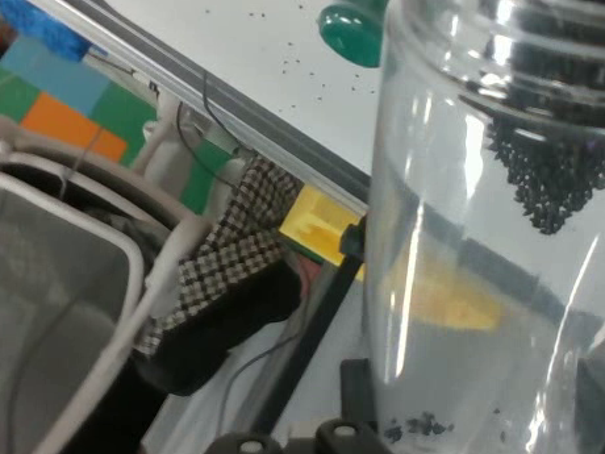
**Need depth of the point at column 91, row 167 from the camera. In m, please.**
1.57

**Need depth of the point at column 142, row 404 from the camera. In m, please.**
1.54

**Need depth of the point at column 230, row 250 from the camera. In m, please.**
1.50

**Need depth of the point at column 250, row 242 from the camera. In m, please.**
1.53

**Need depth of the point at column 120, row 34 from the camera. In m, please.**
0.87

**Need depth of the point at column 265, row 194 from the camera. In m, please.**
1.57

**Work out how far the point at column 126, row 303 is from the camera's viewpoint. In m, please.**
1.49

